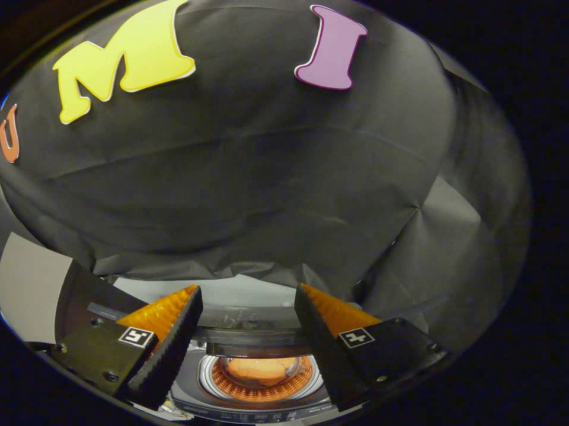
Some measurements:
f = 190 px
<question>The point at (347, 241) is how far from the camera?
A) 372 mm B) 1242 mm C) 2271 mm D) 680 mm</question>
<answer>D) 680 mm</answer>
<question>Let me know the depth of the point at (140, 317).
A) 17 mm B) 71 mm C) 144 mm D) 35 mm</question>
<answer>B) 71 mm</answer>
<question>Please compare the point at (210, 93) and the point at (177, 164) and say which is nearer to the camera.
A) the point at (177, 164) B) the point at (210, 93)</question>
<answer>B) the point at (210, 93)</answer>
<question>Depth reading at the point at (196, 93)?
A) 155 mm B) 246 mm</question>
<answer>B) 246 mm</answer>
